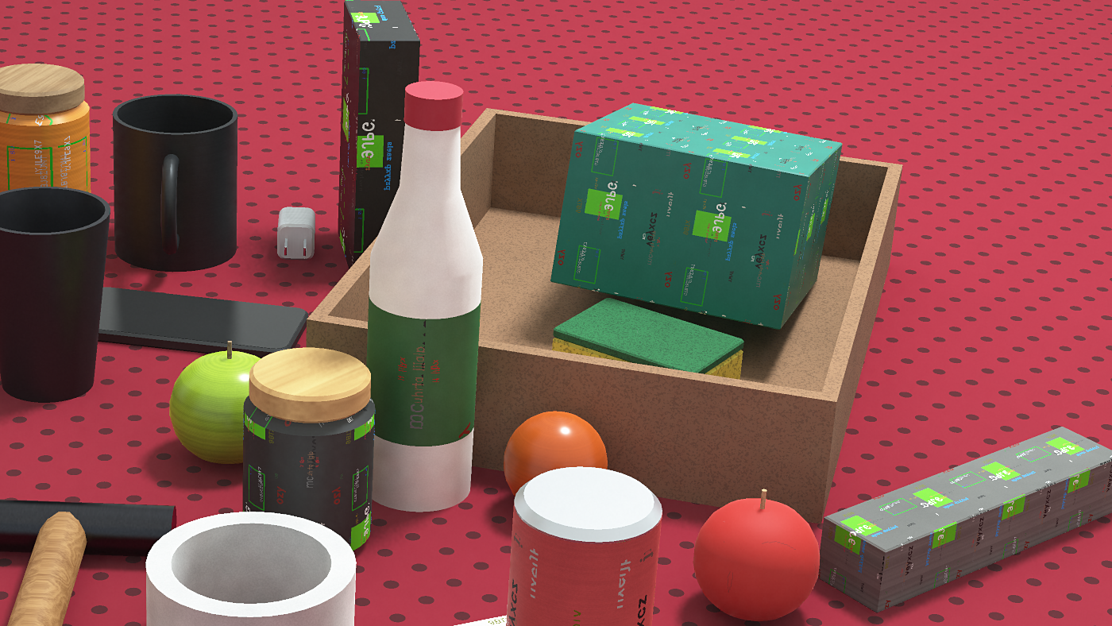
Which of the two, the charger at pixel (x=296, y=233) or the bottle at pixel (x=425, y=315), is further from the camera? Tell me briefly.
It's the charger.

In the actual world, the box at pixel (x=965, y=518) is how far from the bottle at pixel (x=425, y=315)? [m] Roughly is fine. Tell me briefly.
0.3m

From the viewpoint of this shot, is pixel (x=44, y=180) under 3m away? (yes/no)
yes

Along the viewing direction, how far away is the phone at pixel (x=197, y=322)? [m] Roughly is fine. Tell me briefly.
Around 1.4m.

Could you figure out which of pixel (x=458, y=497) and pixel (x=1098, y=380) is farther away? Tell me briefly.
The farther one is pixel (x=1098, y=380).

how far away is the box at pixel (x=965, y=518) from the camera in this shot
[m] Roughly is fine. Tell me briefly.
It's 1.2m away.

